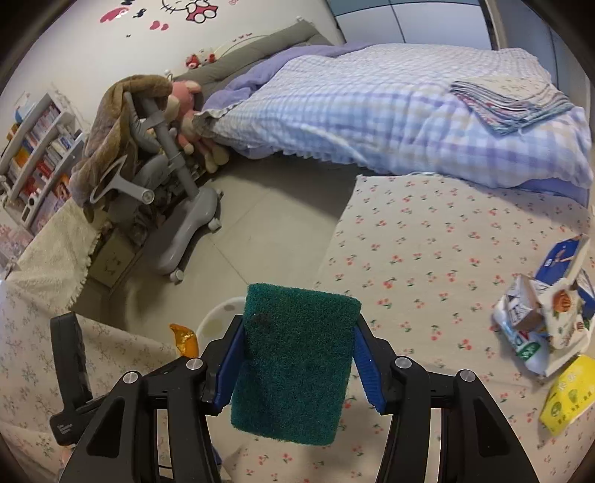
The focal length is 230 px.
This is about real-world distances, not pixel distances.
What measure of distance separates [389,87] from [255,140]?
2.178 ft

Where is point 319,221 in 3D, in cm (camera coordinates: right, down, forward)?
(7.8, -14.9, 85.7)

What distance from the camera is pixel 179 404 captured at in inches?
2.08

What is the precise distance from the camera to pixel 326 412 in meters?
0.101

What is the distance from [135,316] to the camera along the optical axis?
104.2 centimetres

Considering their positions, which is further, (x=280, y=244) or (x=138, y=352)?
(x=280, y=244)

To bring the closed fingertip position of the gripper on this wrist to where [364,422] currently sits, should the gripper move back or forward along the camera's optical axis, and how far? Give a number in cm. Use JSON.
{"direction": "forward", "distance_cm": 7.0}

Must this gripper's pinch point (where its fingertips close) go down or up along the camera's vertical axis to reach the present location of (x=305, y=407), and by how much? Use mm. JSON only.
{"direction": "down", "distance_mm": 40}

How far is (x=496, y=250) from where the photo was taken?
0.231 m

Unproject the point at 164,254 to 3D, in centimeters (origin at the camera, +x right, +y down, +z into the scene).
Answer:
(-68.4, -3.4, 102.0)

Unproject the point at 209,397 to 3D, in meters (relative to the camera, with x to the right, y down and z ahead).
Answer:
(-0.029, 0.045, 0.061)

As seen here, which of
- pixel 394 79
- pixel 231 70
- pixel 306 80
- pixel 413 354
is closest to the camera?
pixel 413 354

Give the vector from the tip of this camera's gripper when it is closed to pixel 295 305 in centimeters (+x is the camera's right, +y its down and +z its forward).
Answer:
(-0.3, -1.4, -1.4)

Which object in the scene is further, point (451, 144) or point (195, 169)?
point (195, 169)

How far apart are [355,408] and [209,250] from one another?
0.995m

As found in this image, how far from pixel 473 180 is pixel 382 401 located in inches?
15.89

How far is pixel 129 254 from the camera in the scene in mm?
1352

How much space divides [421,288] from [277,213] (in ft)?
2.639

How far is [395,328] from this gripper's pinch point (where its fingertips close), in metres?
0.169

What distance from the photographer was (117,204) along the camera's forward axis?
0.798 meters

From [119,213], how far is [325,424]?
1.125m

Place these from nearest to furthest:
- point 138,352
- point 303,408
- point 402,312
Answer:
point 303,408
point 402,312
point 138,352

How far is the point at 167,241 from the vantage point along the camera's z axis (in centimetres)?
107.7

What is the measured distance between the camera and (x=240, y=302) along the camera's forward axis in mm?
396

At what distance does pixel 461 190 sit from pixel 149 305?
1.353 m

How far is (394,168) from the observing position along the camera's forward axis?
44.9 centimetres

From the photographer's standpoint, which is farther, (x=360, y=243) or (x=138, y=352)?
(x=138, y=352)
